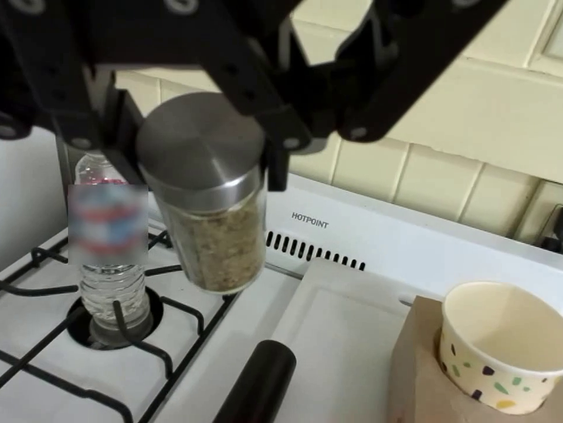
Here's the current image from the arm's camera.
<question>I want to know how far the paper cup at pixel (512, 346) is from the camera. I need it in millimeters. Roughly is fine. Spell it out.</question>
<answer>two hundred seventy-nine millimetres</answer>
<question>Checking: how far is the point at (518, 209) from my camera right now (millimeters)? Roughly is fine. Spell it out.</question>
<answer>four hundred ninety-nine millimetres</answer>
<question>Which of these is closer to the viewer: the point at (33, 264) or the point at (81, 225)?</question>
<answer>the point at (81, 225)</answer>
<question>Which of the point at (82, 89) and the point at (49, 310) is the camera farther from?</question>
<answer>the point at (49, 310)</answer>
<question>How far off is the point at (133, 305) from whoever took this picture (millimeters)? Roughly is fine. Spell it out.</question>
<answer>four hundred fifty-eight millimetres</answer>
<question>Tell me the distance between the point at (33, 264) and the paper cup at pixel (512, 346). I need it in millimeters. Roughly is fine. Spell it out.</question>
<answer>four hundred ninety-three millimetres</answer>
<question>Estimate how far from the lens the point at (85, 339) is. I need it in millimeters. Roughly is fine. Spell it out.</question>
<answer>four hundred sixty-two millimetres</answer>
